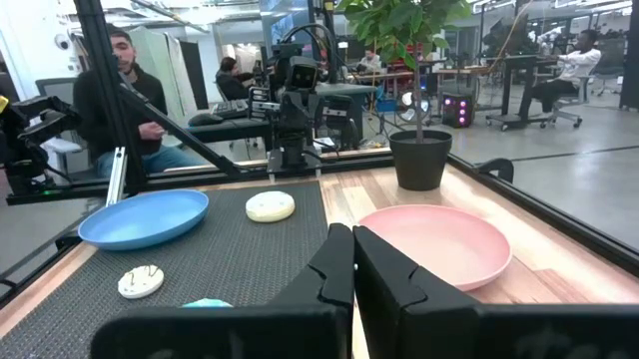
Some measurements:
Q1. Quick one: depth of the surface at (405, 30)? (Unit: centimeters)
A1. 56.9 centimeters

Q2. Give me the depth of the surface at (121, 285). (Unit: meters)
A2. 0.380 meters

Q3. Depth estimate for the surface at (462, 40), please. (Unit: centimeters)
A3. 375.6 centimeters

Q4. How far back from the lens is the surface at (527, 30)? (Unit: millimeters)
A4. 3547 millimeters

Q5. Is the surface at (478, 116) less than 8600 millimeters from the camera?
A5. yep

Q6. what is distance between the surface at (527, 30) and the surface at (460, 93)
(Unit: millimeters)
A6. 927 millimeters

